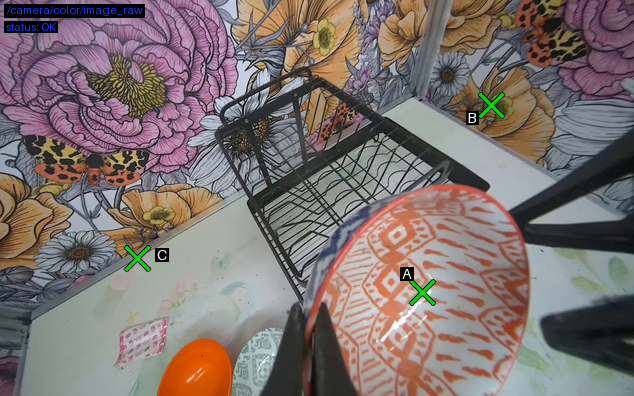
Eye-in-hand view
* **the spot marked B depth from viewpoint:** 61 cm
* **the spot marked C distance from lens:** 53 cm
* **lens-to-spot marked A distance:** 14 cm
